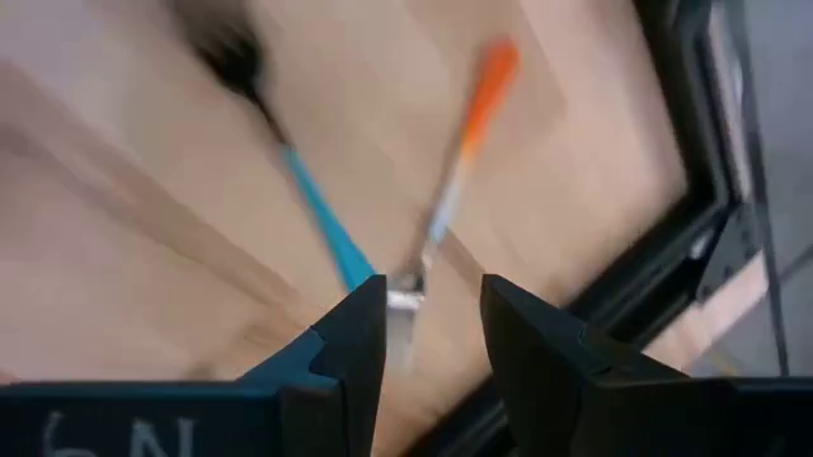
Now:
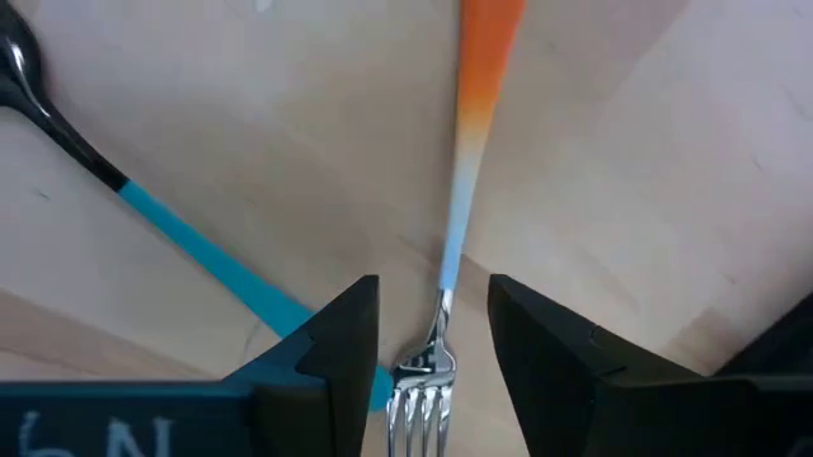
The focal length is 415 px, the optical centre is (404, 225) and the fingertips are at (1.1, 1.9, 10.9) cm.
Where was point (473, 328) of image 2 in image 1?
[446, 272]
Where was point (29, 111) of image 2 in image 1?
[260, 103]
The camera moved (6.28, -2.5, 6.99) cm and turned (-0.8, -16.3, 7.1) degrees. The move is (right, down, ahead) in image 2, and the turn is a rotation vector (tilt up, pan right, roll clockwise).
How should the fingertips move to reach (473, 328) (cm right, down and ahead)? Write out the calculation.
Same point in image 1: (446, 272)
Lens distortion: small
Without the rotation = (446, 272) rotated by (0.8, 16.3, -7.1) degrees = (578, 256)
Disparity in x = 578 - 473 = 105 px
Pixels from centre = 578 - 404 = 174 px
Depth = (focal length × move right - pixels from centre × move ahead) / disparity = (415 × 6.28 - 174 × 6.99) / 105 = (2606.2 - 1216.26) / 105 = 1389.94 / 105 = 13.2 cm
Right of the camera = (x - centre x) × depth / focal length = (473 - 404) × 13.2 / 415 = 2.2 cm
Down from the camera = (y - centre y) × depth / focal length = (328 - 225) × 13.2 / 415 = 3.3 cm
Offset = (right, down, depth) - fingertips = (2.2, 3.3, 13.2) - (1.1, 1.9, 10.9) = (1.1, 1.4, 2.3) cm
Is that point where the fingertips would close? no
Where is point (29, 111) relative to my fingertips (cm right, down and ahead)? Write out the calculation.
Same point in image 1: (260, 103)
Lens distortion: small
Without the rotation = (260, 103) rotated by (0.8, 16.3, -7.1) degrees = (370, 115)
Disparity in x = 370 - 29 = 341 px
Pixels from centre = 370 - 404 = -34 px
Depth = (focal length × move right - pixels from centre × move ahead) / disparity = (415 × 6.28 - (-34) × 6.99) / 341 = (2606.2 - (-237.66)) / 341 = 2843.86 / 341 = 8.3 cm
Right of the camera = (x - centre x) × depth / focal length = (29 - 404) × 8.3 / 415 = -7.5 cm
Down from the camera = (y - centre y) × depth / focal length = (111 - 225) × 8.3 / 415 = -2.3 cm
Offset = (right, down, depth) - fingertips = (-7.5, -2.3, 8.3) - (1.1, 1.9, 10.9) = (-8.6, -4.2, -2.6) cm
Is that point where the fingertips would close? no
